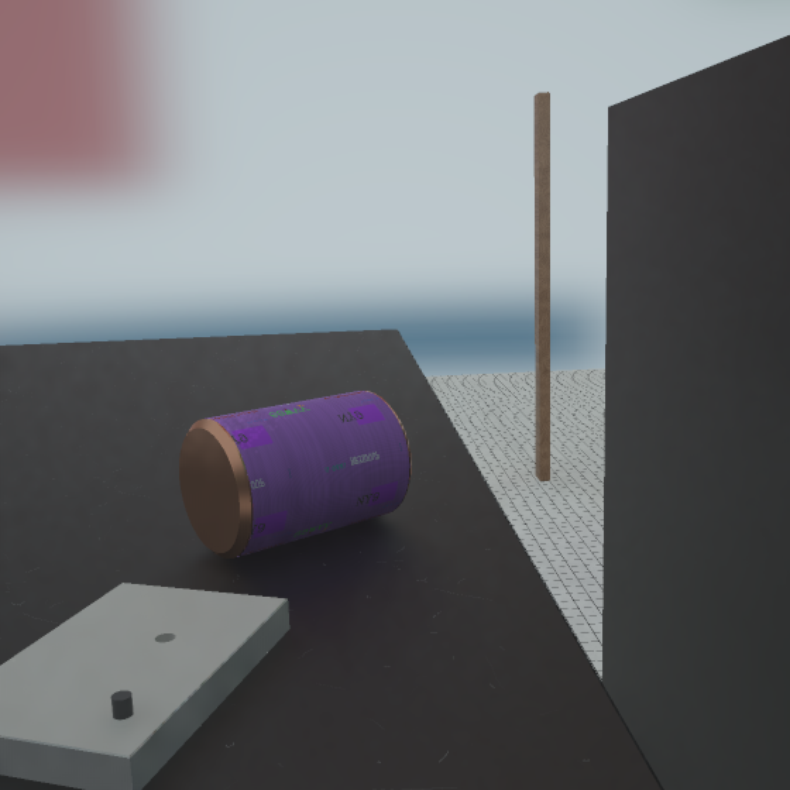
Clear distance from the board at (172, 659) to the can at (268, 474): 5 cm
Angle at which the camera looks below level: 11 deg
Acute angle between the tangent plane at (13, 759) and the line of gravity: 0 deg
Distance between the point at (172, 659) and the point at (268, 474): 13 cm
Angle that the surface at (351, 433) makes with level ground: 52 deg
